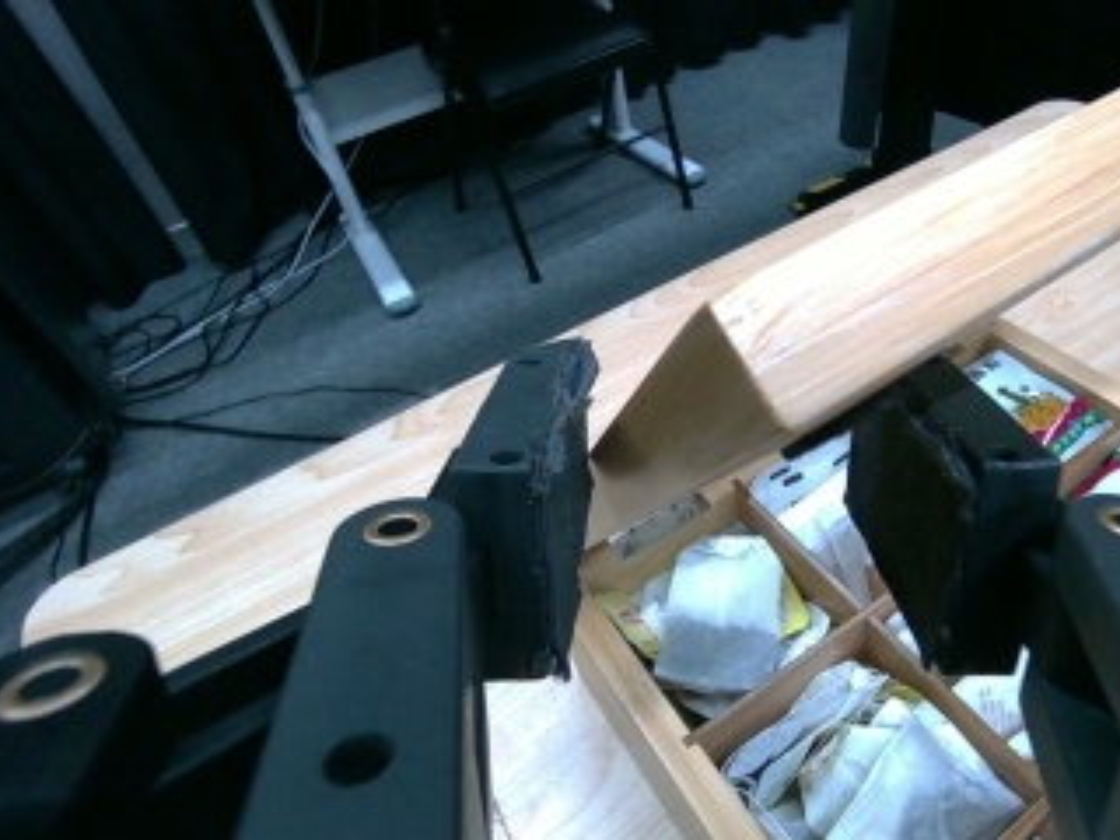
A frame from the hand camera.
To grasp the tea bag at [719, 617], the gripper must open about 3.8 centimetres.
From the look of it, the tea bag at [719, 617] is 25.9 centimetres from the camera.
